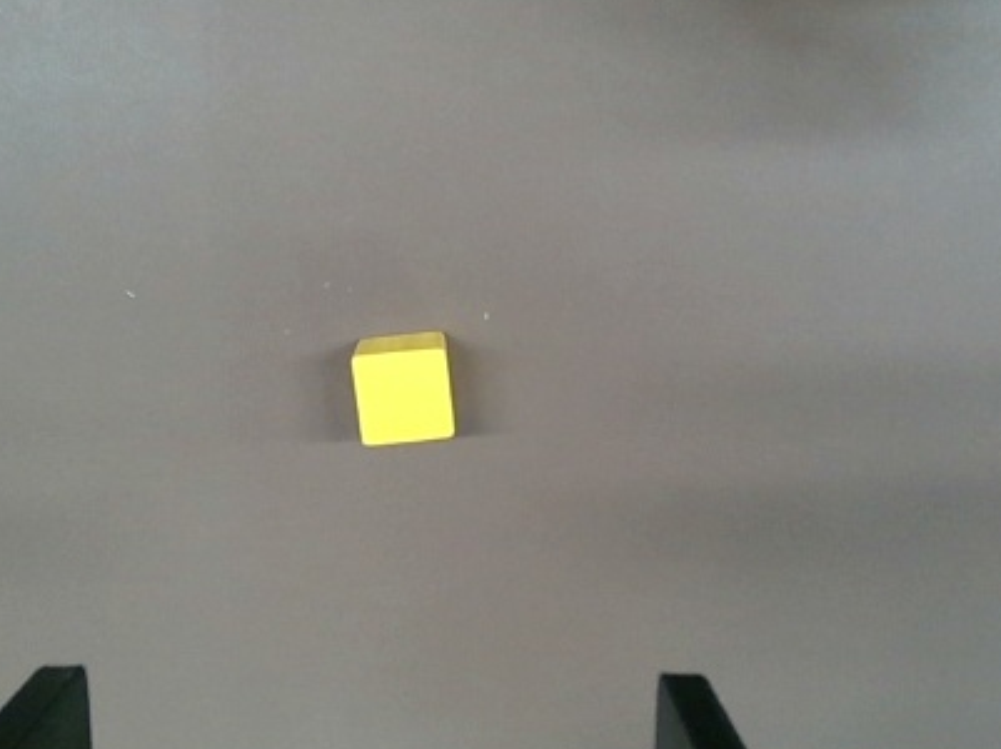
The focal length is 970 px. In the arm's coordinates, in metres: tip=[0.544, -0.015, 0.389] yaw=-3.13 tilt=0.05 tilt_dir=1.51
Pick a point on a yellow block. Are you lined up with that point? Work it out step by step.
Yellow block: pixel (403, 368)
Going straight down, the gripper lands at: (420, 355)
Error right in the picture: about -0.009 m
Error up in the picture: about -0.007 m
Picture right, in the arm's axes = (cos(yaw), sin(yaw)) = (cos(-3.13), sin(-3.13)) = (-1.000, -0.012)
Picture up, in the arm's axes = (-sin(yaw), cos(yaw)) = (0.012, -1.000)
Move = error right * picture right + error up * picture up = -0.009 * (-1.000, -0.012) + (-0.007) * (0.012, -1.000) = (0.009, 0.007) m
New position = tip + move = (0.544, -0.015) + (0.009, 0.007) = (0.553, -0.008) m
Distance to move = sqrt(0.009^2 + 0.007^2) = 0.011 m
Lined up (within 0.02 m)? 0.011 < 0.02, so yes
